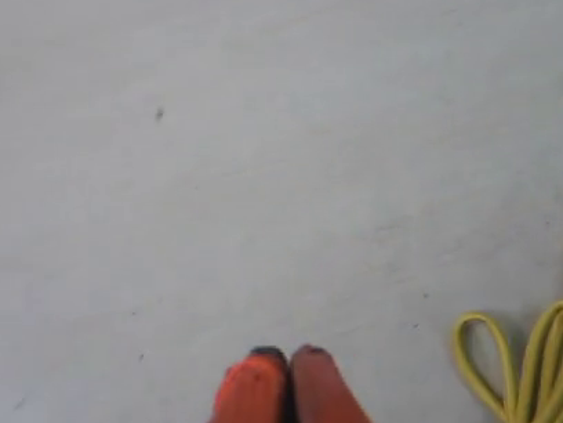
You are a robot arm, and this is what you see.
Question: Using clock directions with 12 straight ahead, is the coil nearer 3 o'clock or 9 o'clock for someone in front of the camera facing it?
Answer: 9 o'clock

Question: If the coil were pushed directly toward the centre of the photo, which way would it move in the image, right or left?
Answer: left

